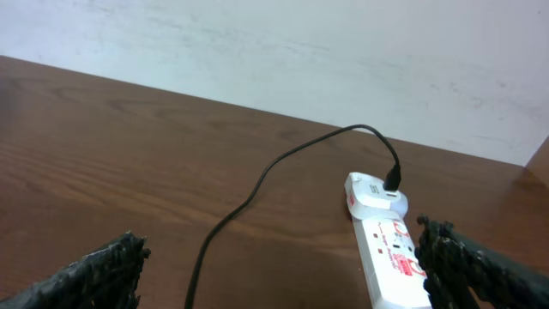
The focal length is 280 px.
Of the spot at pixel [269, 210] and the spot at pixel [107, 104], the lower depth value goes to the spot at pixel [269, 210].
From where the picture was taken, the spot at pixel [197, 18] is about 0.531 metres away.
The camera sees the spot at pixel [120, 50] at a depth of 0.577 metres.
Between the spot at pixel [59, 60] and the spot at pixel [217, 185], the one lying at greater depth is the spot at pixel [59, 60].
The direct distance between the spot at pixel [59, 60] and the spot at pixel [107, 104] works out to 0.205 metres.
